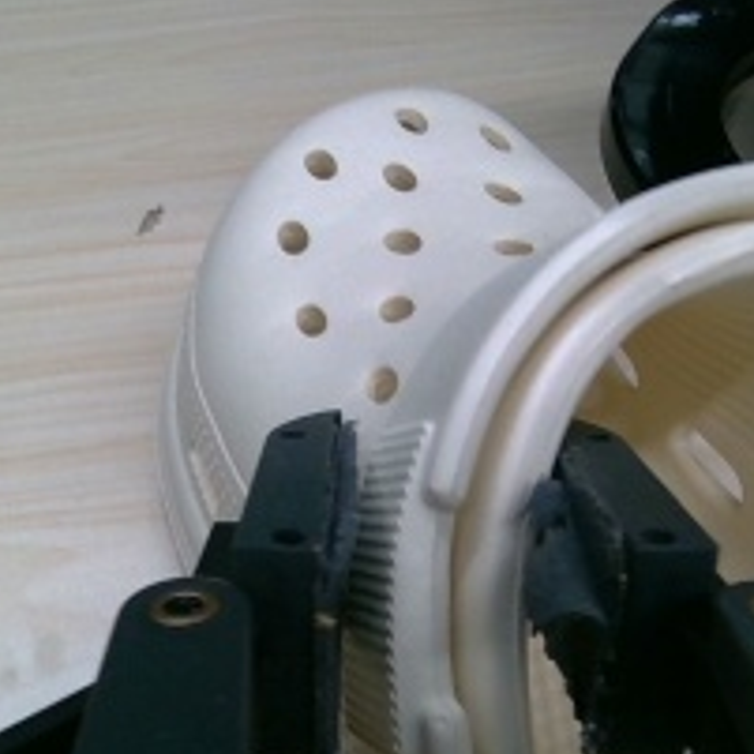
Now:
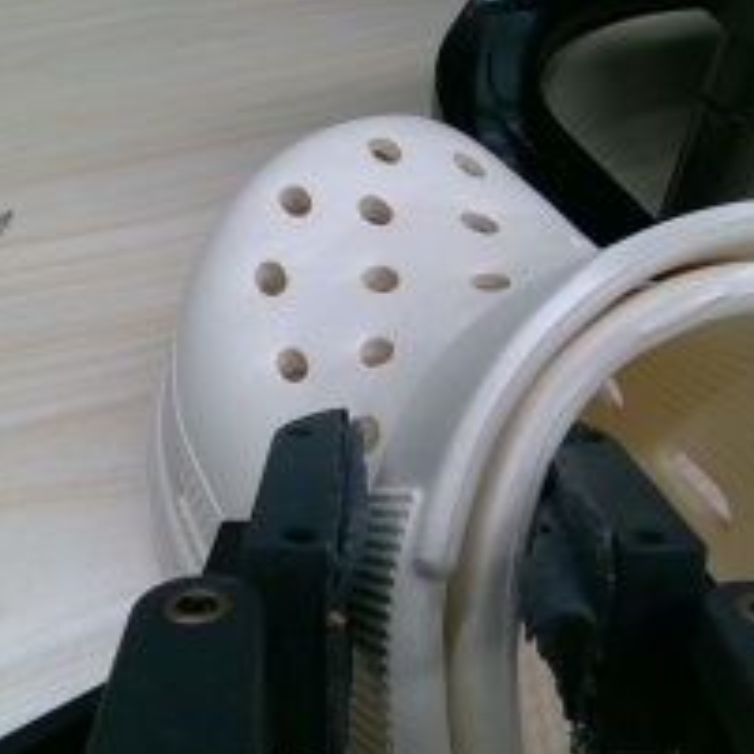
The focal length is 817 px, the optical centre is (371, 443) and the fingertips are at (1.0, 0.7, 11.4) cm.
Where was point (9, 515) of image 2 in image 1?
[139, 528]
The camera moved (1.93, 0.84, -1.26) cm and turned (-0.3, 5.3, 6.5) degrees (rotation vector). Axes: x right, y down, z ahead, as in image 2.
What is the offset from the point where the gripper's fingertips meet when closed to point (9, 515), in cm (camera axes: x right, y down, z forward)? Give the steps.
In image 1: (139, 528)
Lens distortion: small
With the camera's turn undone = (139, 528) rotated by (0.3, -5.3, -6.5) degrees = (67, 557)
Shift in x = 67 - 9 = 58 px
Pixels from centre = 67 - 371 = -304 px
Depth = (focal length * move right - pixels from centre * move ahead) / shift = (817 * 1.93 - (-304) * (-1.26)) / 58 = (1576.81 - 383.04) / 58 = 1193.77 / 58 = 20.6 cm
Right of the camera = (x - centre x) * depth / focal length = (9 - 371) * 20.6 / 817 = -9.1 cm
Down from the camera = (y - centre y) * depth / focal length = (515 - 443) * 20.6 / 817 = 1.8 cm
From the fingertips = (right, down, depth) - fingertips = (-9.1, 1.8, 20.6) - (1.0, 0.7, 11.4) = (-10.1, 1.1, 9.2) cm
Would closing now pinch that exact spot? no
